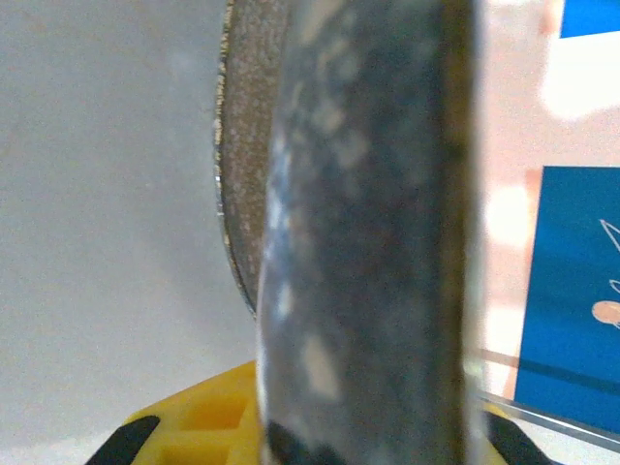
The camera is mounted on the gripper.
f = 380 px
How far back from the point at (66,323) is the point at (153,212) along the optical axis?
Answer: The point at (153,212) is farther from the camera than the point at (66,323) by 2.3 cm.
Depth of the point at (218,369) from the viewer?
Answer: The distance from the camera to the point at (218,369) comes out to 18.4 cm.
Is it the case that the point at (282,377) is closer to the camera than the point at (74,31)? Answer yes or no.
Answer: yes
what depth is the point at (75,327) at
Answer: From where the picture was taken, the point at (75,327) is about 12.3 cm away.
